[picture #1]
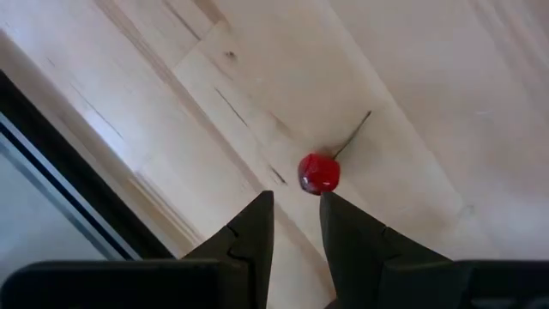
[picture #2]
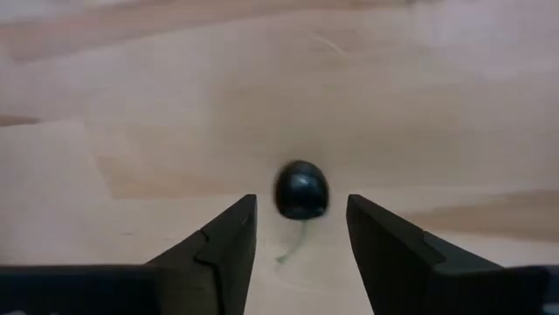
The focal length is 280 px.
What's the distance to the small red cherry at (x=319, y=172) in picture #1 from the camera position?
Approx. 14.6 cm.
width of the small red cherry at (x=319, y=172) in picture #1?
Approx. 2.2 cm.
